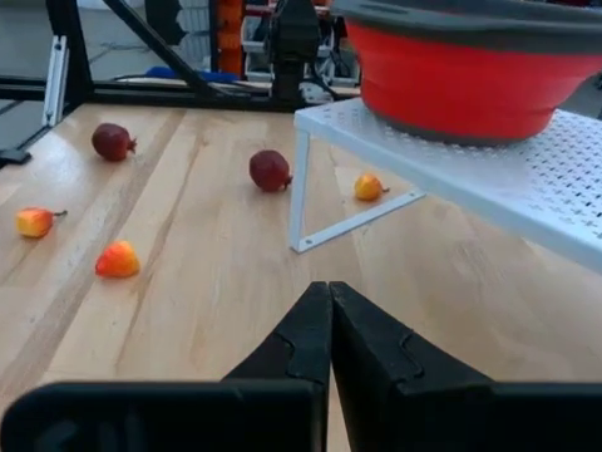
(1) Which is closest to the camera between pixel (225, 178) and pixel (334, 428)? Tell me briefly.
Solution: Pixel (334, 428) is the nearer one.
(2) Where along the depth axis is pixel (453, 58), counting from the camera? Answer in m. Tell me briefly.
Solution: 0.229 meters.
(3) How much more remote from the camera is pixel (487, 24) than pixel (576, 402)? Answer in m. Tell me briefly.
Solution: Depth difference is 0.171 meters.
(4) What distance is pixel (197, 35) from the camera at? Answer in m. Tell me briefly.
Solution: Roughly 2.703 meters from the viewpoint.
(5) Measure the straight-line distance from pixel (453, 58) to pixel (576, 402). Answer in m. Tell me briefly.
Solution: Approximately 0.230 meters.
(6) If I'm looking through this camera, how far away is pixel (295, 91)? Answer in m. Tell me briefly.
Solution: About 0.721 meters from the camera.
(7) What's the distance between pixel (225, 178) and pixel (334, 428)? Answer in m. Tell me briefly.
Solution: About 0.339 meters apart.
